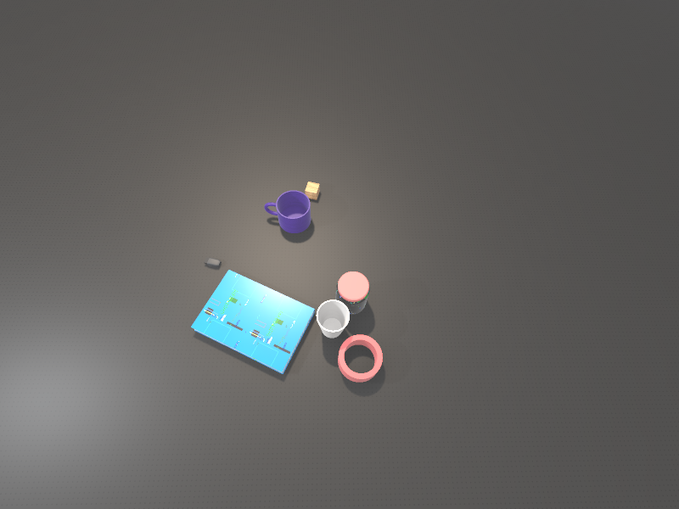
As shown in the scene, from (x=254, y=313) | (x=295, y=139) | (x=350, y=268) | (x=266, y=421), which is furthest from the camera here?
(x=295, y=139)

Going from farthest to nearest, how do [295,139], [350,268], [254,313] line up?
[295,139], [350,268], [254,313]

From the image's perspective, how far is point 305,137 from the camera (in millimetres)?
1218

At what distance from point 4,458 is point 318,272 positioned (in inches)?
30.41

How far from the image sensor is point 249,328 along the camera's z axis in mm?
903

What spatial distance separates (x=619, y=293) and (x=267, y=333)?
0.932 m

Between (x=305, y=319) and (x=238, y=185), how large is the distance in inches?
18.41

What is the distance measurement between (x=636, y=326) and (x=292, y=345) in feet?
2.885

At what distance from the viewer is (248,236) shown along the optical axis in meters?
1.047

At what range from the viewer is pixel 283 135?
1219mm

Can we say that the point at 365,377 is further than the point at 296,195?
No

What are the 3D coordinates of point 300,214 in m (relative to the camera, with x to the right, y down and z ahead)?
(-0.113, -0.115, 1.082)

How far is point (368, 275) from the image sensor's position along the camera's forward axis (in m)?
1.010

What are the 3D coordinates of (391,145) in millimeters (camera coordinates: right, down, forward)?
(168, -351, 1220)

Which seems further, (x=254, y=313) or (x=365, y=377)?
(x=254, y=313)

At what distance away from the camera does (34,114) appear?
3.978ft

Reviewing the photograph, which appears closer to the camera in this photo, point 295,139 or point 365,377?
point 365,377

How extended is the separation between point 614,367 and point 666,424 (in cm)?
15.1

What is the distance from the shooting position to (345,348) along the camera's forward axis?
87.2 cm

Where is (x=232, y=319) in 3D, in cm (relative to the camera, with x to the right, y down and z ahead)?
(-25.8, 15.6, 91.1)

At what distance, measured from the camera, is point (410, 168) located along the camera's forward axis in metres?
1.180

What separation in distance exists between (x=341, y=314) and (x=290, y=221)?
11.12 inches

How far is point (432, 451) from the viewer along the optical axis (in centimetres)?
82.6
